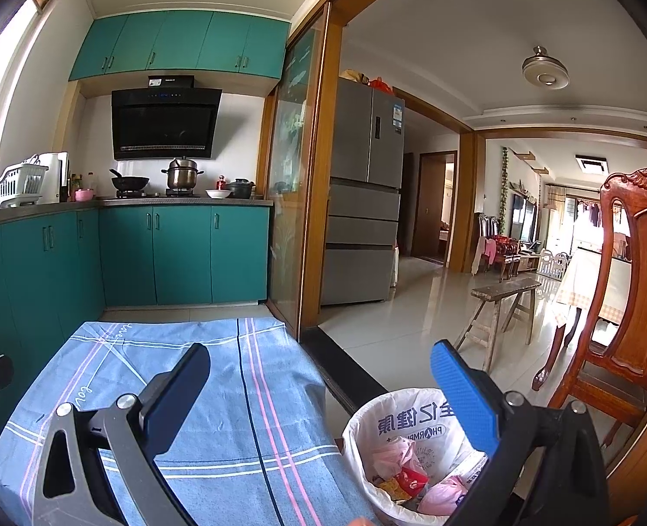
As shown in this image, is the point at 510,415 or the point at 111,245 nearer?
the point at 510,415

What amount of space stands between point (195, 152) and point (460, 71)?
301.4 cm

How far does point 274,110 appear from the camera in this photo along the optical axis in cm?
192.0

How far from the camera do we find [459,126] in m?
3.459

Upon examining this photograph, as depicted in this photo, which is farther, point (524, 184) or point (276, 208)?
point (524, 184)

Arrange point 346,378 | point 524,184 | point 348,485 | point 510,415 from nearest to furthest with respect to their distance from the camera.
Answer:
point 510,415 → point 348,485 → point 346,378 → point 524,184

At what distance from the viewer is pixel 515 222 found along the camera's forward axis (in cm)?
447.3

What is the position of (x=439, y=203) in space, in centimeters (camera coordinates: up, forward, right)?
(118.9, 484.2, 228.4)

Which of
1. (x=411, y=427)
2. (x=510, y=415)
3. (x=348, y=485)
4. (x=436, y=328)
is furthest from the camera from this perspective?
(x=436, y=328)

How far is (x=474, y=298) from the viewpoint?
8.551ft

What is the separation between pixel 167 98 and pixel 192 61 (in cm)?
34.9

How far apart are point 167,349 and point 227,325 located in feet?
0.531

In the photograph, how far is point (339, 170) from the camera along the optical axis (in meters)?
1.873

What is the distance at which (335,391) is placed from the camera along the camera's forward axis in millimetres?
1096

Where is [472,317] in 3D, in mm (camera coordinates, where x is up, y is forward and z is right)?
(-307, 1328, 852)

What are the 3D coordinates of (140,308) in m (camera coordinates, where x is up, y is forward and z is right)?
(-0.321, 1.587, -1.331)

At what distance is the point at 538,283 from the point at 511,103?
9.070ft

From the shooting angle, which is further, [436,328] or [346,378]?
[436,328]

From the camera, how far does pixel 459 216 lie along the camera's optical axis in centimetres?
398.9

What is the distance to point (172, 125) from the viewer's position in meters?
1.656

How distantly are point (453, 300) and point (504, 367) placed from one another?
1.305 meters

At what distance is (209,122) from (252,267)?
4.026ft

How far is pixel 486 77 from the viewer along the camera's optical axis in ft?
7.053
